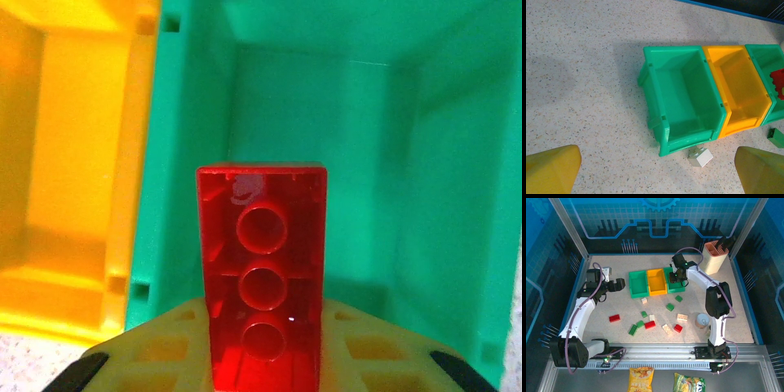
### What is the distance between the camera and the surface at [118, 21]? I need it in mm. Just the number.
161

### What is the distance between the camera and the yellow-orange bin at [74, 163]? I need it in mm. Just the number.
189

### What is the distance between the camera and the surface at [58, 17]? I need it in mm. Just the number.
166

### What is the distance between the camera and the red brick at [262, 273]? I need it in mm. Just the number.
85

### What is the distance between the camera and the surface at [160, 251]? I need it in mm. Just the number.
106

